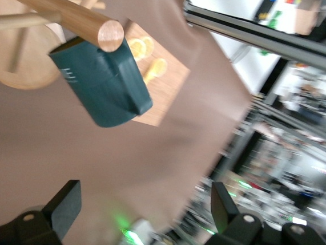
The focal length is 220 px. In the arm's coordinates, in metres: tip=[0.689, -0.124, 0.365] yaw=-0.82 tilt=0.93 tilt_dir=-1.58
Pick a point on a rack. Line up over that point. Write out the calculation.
Rack: at (62, 13)
Where the gripper would land: (1, 52)
Offset right in the image: about 0.025 m
Offset up in the image: about 0.100 m
Image right, in the arm's axes = (cos(yaw), sin(yaw)) = (cos(-0.82), sin(-0.82)) = (0.682, -0.731)
Image up, in the arm's axes = (-sin(yaw), cos(yaw)) = (0.731, 0.682)
Move = offset right * image right + offset up * image up = 0.025 * (0.682, -0.731) + 0.100 * (0.731, 0.682) = (0.090, 0.050) m
New position = tip + move = (0.689, -0.124) + (0.090, 0.050) = (0.779, -0.074) m
Distance to move = sqrt(0.090^2 + 0.050^2) = 0.103 m
Lined up before the move (within 0.02 m)? 0.103 >= 0.02, so no
